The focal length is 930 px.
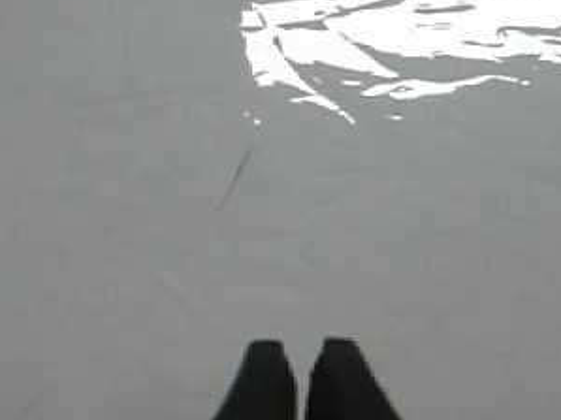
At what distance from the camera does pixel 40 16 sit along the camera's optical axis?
0.227 metres

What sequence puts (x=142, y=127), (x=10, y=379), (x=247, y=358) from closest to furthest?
1. (x=247, y=358)
2. (x=10, y=379)
3. (x=142, y=127)

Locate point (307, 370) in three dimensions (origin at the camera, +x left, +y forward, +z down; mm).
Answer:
(-3, 104, 18)

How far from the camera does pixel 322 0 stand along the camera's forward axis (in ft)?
0.758

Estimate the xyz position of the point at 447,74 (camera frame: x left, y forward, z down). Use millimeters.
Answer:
(-41, 225, -33)

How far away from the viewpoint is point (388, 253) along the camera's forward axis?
209mm

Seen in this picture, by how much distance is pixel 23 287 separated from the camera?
8.06 inches

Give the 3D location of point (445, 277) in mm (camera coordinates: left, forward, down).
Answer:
(-37, 207, 15)

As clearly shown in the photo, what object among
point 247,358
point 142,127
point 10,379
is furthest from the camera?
point 142,127

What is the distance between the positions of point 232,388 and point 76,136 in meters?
0.131

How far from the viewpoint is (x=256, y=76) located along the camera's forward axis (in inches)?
8.80

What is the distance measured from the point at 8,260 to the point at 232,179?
52 millimetres

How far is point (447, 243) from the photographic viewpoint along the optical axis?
21.0 centimetres

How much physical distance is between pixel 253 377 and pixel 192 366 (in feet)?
0.327

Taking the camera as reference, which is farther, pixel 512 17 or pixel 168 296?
pixel 512 17

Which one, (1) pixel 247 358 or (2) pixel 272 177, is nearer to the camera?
(1) pixel 247 358

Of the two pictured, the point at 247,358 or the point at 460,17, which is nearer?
the point at 247,358

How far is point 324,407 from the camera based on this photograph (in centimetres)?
9.7

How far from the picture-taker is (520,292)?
206 millimetres

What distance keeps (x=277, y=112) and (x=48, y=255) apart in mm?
62

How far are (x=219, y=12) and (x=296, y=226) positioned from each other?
5.9 cm

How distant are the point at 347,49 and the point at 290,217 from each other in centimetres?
4.6

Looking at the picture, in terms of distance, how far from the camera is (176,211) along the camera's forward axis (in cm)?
21.1
